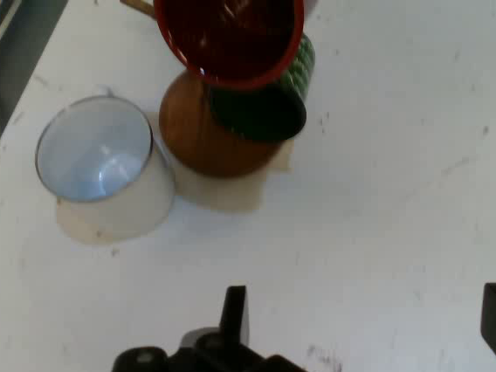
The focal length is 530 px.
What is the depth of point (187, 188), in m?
0.563
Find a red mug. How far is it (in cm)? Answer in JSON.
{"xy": [237, 44], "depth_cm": 39.7}
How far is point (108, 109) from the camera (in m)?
0.508
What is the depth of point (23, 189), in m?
0.586
